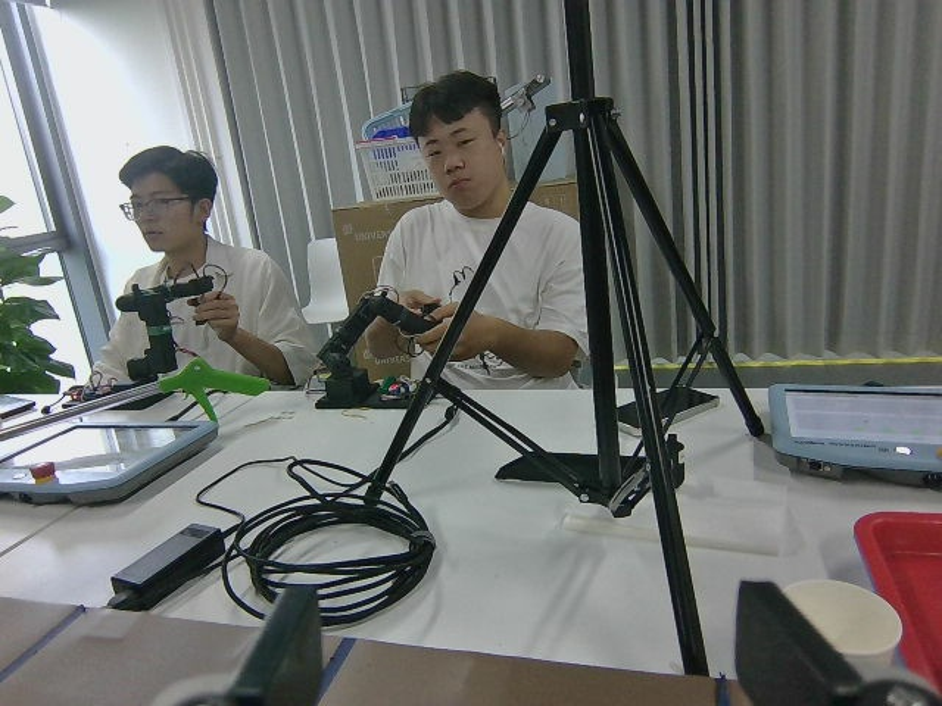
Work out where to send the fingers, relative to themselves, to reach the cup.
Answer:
The move is 228 mm to the right, 141 mm down and 251 mm forward.
